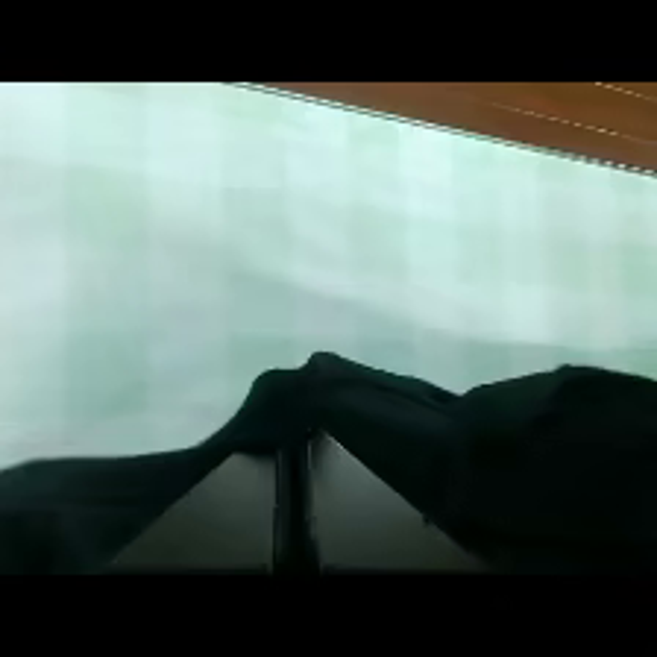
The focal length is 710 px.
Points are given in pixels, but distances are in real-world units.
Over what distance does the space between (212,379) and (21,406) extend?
8.6 cm

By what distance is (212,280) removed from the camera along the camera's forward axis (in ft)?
1.131

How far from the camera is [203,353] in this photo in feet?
1.108

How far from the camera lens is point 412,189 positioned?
0.412 meters

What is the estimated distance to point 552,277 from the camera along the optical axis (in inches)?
18.01

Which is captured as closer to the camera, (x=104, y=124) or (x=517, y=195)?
(x=104, y=124)

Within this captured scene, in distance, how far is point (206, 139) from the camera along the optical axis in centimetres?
35.5

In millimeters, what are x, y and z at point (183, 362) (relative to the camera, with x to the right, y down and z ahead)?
(-58, 11, 332)

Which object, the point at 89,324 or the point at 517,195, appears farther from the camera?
the point at 517,195

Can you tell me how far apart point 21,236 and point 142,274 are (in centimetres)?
5.4

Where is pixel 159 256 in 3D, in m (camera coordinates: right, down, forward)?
(-0.069, -0.039, 0.333)

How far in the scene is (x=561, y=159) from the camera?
47.8 centimetres

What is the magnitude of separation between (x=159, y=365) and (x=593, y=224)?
0.320 metres

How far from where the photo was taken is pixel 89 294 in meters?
0.315

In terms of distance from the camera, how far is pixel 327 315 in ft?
1.229

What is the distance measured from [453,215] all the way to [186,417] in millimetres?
205

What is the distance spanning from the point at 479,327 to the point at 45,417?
251mm

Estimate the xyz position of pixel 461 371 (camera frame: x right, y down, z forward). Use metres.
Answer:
(0.091, 0.018, 0.412)

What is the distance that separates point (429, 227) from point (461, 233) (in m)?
0.024

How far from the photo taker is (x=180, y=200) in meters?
0.343
